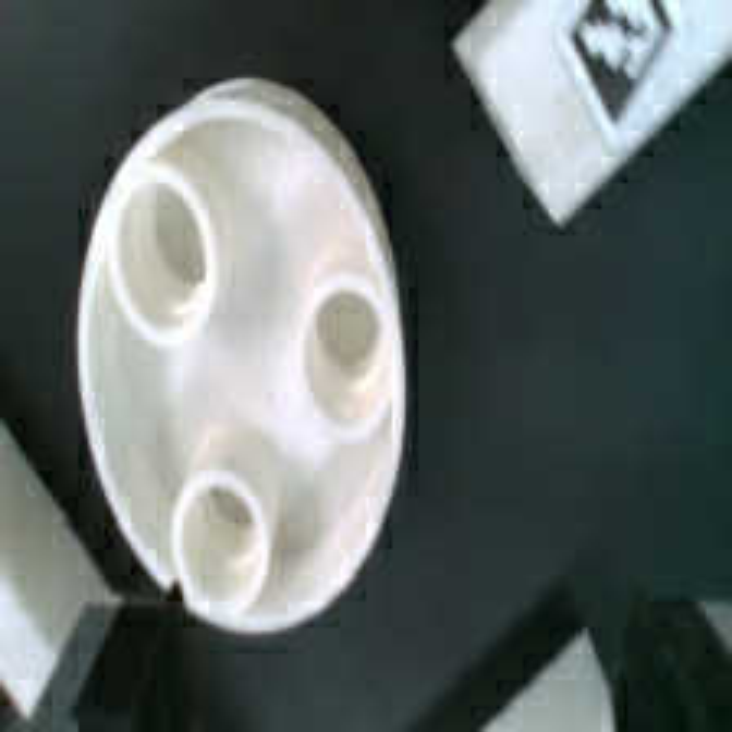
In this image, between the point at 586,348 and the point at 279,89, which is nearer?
the point at 279,89

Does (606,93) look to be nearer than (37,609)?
Yes

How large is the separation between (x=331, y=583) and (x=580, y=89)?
11.4cm

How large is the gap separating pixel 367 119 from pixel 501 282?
2.29 inches

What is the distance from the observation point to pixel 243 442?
0.588 ft

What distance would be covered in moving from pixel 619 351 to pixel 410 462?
3.19 inches

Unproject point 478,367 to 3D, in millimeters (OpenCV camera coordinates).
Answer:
(40, 2, 193)

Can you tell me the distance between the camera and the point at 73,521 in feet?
0.667

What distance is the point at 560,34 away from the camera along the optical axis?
5.33 inches

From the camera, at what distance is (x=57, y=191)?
0.579 feet

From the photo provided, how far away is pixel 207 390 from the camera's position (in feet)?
0.594

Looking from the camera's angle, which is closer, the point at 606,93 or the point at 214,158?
the point at 606,93

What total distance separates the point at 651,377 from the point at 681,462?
1.02 inches

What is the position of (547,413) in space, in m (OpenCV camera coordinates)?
(0.067, 0.011, 0.197)

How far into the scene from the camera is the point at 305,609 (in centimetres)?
17.7

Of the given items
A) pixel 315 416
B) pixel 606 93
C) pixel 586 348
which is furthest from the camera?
pixel 586 348

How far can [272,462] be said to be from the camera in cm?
18.6

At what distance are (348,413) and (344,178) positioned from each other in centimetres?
4.4

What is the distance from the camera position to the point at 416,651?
0.220m

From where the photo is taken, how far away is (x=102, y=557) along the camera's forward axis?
207 millimetres

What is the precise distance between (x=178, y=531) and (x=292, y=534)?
0.135ft

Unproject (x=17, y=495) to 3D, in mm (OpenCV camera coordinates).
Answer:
(-129, 28, 189)

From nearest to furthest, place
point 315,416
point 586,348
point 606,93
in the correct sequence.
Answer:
point 606,93
point 315,416
point 586,348
